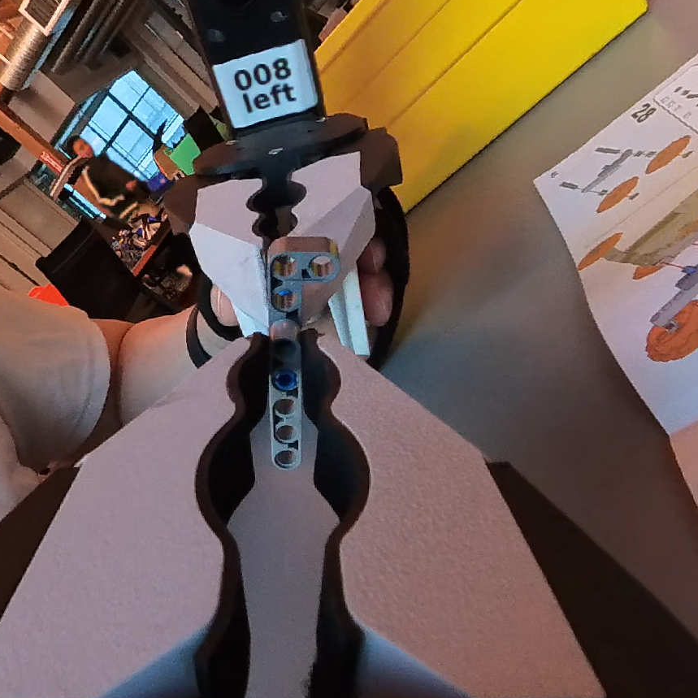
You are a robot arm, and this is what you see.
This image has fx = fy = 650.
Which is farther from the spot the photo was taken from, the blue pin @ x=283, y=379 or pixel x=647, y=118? pixel x=647, y=118
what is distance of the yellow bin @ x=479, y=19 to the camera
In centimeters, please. 36.4
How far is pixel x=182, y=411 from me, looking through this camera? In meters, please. 0.103
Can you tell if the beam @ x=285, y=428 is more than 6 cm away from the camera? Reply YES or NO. YES
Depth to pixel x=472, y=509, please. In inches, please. 3.5
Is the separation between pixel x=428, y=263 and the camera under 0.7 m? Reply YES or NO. YES
